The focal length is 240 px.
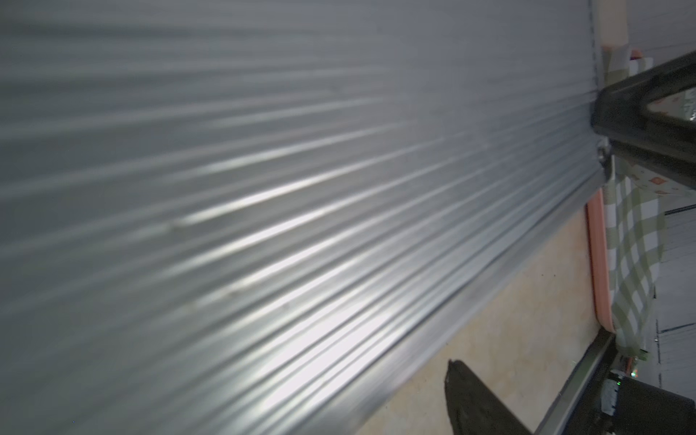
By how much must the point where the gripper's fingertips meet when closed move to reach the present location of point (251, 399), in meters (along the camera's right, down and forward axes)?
(-0.026, -0.010, -0.034)

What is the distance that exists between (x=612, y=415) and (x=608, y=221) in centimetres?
20.0

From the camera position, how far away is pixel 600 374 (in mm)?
271

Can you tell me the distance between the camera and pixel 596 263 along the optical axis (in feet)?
0.903

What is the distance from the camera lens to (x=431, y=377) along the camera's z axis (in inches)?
5.50

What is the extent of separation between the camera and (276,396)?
0.208 feet

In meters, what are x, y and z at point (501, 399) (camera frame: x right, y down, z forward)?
(0.111, 0.122, 0.182)

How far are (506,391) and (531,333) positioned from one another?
0.170ft

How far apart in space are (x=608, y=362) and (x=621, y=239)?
15.3 centimetres

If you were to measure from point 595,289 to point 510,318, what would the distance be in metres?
0.187

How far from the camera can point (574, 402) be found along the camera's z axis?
0.247 meters

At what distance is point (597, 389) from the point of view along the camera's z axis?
266 mm

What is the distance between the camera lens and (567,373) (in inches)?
9.89

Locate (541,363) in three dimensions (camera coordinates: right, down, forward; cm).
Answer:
(16.9, 11.5, 21.9)

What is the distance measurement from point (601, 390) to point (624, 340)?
62 millimetres

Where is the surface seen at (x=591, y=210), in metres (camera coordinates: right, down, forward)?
(0.259, -0.016, 0.266)

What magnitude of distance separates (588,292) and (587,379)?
87mm

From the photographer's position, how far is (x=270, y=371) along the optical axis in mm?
63

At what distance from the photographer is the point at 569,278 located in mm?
250
